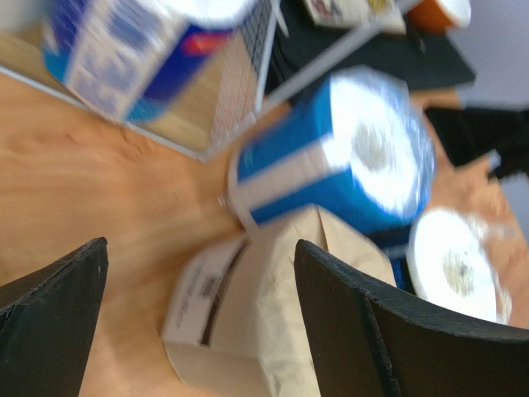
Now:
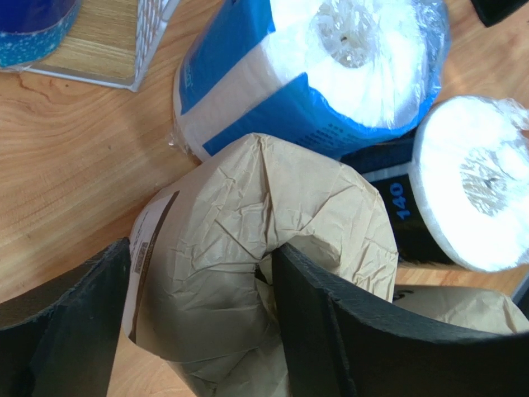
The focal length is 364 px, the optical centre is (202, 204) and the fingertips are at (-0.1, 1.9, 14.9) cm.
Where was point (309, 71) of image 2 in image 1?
[352, 163]
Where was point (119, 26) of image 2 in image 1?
[203, 114]
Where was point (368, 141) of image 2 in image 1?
[383, 224]
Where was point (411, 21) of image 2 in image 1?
[413, 151]
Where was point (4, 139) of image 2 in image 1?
[103, 171]
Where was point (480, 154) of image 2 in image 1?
[455, 252]
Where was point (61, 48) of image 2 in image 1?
[162, 118]
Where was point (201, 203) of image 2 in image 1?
[280, 248]
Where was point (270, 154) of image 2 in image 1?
[325, 220]
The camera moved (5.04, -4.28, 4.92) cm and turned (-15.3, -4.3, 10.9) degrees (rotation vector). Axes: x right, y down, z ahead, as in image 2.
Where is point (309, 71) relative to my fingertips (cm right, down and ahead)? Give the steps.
Match in image 1: (352, 163)
Lens distortion: small
With the camera's turn undone = (352, 163) rotated by (15.3, 4.3, -10.9) degrees = (377, 21)
Parallax in x = 377 - 309 = 68 px
Pixels from centre = 377 - 202 = 175 px
Depth = (focal length * move right - pixels from centre * move ahead) / parallax = (364 * 5.04 - 175 * 4.92) / 68 = (1834.56 - 861) / 68 = 973.56 / 68 = 14.3 cm
Right of the camera = (x - centre x) * depth / focal length = (309 - 202) * 14.3 / 364 = 4.2 cm
Down from the camera = (y - centre y) * depth / focal length = (71 - 204) * 14.3 / 364 = -5.2 cm
Offset = (right, down, depth) - fingertips = (4.2, -5.2, 14.3) - (-0.1, 1.9, 14.9) = (4.3, -7.1, -0.6) cm
If I closed now, would that point be between the fingertips? no
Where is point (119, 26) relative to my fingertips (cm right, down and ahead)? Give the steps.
Match in image 1: (203, 114)
Lens distortion: small
With the camera's turn undone = (203, 114) rotated by (15.3, 4.3, -10.9) degrees = (203, 0)
Parallax in x = 203 - 119 = 84 px
Pixels from centre = 203 - 202 = 1 px
Depth = (focal length * move right - pixels from centre * move ahead) / parallax = (364 * 5.04 - 1 * 4.92) / 84 = (1834.56 - 4.92) / 84 = 1829.64 / 84 = 21.8 cm
Right of the camera = (x - centre x) * depth / focal length = (119 - 202) * 21.8 / 364 = -5.0 cm
Down from the camera = (y - centre y) * depth / focal length = (26 - 204) * 21.8 / 364 = -10.7 cm
Offset = (right, down, depth) - fingertips = (-5.0, -10.7, 21.8) - (-0.1, 1.9, 14.9) = (-4.9, -12.6, 6.9) cm
If I closed now, would that point be between the fingertips? no
